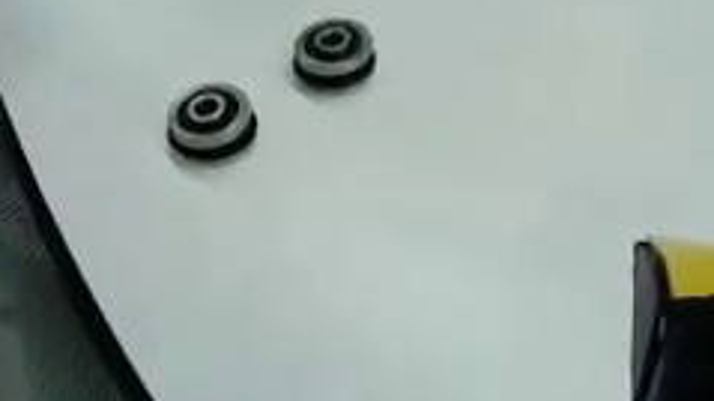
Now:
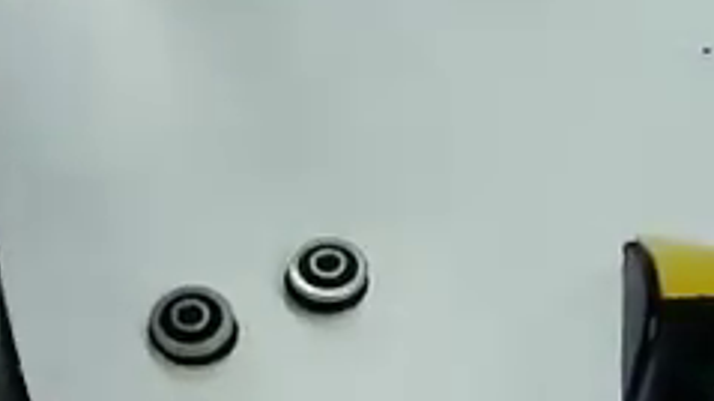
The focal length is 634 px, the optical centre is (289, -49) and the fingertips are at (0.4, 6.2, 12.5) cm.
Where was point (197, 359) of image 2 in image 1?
[217, 151]
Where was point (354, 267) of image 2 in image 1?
[358, 41]
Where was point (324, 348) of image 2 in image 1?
[341, 125]
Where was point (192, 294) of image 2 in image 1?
[206, 90]
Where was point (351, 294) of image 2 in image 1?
[359, 66]
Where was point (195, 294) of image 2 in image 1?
[209, 89]
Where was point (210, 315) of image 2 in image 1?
[226, 105]
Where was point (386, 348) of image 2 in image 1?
[403, 113]
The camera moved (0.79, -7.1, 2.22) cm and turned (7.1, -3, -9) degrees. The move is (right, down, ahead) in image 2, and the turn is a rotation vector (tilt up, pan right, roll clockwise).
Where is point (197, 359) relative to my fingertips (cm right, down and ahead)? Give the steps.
Match in image 1: (217, 151)
Lens distortion: too large to triangulate
Depth by eye ≈ 25.6 cm
Right of the camera ≈ -4.4 cm
Down from the camera ≈ 19.5 cm
From the fingertips = (right, down, depth) - fingertips = (-4.4, 19.5, 25.6) - (0.4, 6.2, 12.5) = (-4.8, 13.3, 13.1) cm
Would closing now pinch that exact spot? no
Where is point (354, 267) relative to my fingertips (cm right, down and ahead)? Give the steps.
Match in image 1: (358, 41)
Lens distortion: too large to triangulate
Depth by eye ≈ 30.0 cm
Right of the camera ≈ 3.3 cm
Down from the camera ≈ 16.4 cm
From the fingertips = (right, down, depth) - fingertips = (3.3, 16.4, 30.0) - (0.4, 6.2, 12.5) = (2.9, 10.2, 17.5) cm
Would closing now pinch that exact spot? no
